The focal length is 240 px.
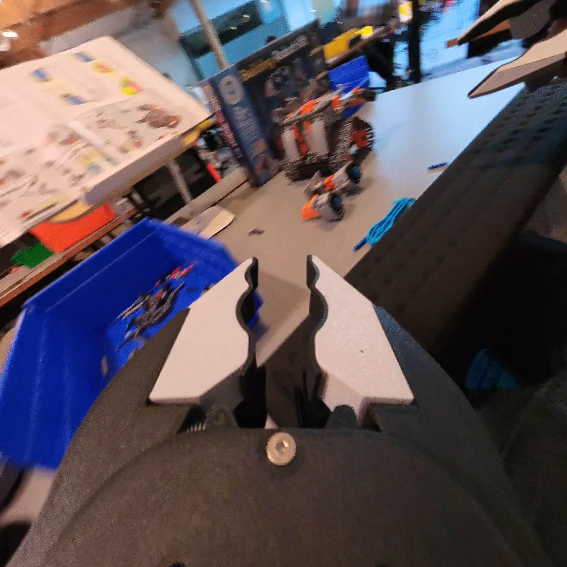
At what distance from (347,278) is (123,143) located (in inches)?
18.30

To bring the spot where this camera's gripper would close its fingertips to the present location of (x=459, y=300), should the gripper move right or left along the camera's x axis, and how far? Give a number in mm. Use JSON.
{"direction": "right", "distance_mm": 136}

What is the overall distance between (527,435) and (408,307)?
11.5 centimetres

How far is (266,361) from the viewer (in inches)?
8.47

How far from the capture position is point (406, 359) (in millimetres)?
73

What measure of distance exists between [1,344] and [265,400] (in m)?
0.765

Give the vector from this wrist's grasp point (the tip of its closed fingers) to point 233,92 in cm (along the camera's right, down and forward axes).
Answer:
(-10.2, -37.3, 33.2)

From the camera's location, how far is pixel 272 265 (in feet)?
1.139

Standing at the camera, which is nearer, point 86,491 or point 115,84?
point 86,491

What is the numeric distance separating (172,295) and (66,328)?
158mm

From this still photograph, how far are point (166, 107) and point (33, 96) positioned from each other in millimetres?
215

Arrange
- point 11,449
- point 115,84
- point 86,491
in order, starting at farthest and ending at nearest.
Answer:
point 115,84 → point 11,449 → point 86,491

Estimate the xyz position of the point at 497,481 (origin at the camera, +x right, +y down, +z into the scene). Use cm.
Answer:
(4.3, 4.0, 4.8)

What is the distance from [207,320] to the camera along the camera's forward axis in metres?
0.087

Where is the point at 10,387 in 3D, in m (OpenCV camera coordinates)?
(-0.236, 0.090, 0.205)

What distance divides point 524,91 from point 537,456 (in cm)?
48.8

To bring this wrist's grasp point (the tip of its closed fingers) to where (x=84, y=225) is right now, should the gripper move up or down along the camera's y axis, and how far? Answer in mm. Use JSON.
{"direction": "up", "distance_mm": 346}

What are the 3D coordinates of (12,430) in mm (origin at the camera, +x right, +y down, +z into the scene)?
(-199, 108, 175)

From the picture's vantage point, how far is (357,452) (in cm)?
4.9

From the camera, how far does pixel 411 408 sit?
0.060 metres

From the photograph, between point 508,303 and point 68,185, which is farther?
point 68,185

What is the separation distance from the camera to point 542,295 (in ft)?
0.669

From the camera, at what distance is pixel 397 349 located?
7.6cm

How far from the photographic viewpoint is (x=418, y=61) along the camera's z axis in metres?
1.319

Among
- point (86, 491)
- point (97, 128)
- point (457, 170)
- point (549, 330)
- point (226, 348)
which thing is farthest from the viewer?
point (97, 128)

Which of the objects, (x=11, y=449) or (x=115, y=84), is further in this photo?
(x=115, y=84)

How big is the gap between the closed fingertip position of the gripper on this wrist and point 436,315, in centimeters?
12.6
